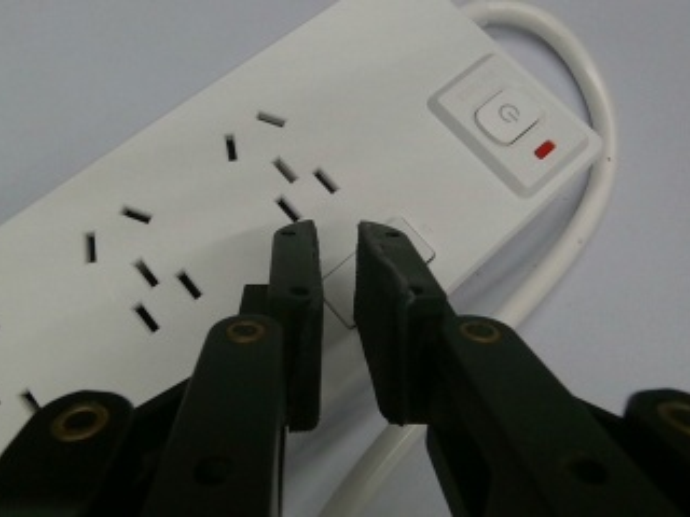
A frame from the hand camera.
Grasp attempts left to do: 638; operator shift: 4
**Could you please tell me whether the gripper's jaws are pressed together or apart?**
The gripper's jaws are slightly apart.

**How far from the camera would you say the spot at (x=404, y=453) is? A rough figure will do.**
around 12cm

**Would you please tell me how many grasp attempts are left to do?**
638 grasp attempts

**Say how much deeper the spot at (x=7, y=26) sits than the spot at (x=322, y=169). A rough figure will do.**
around 3cm

**What's the camera's distance to the red light located at (x=546, y=147)? A rough figure will do.**
around 13cm

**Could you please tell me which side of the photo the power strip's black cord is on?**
The cord is white, and it's on the right.

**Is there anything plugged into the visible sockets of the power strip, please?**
No, the visible sockets are empty.

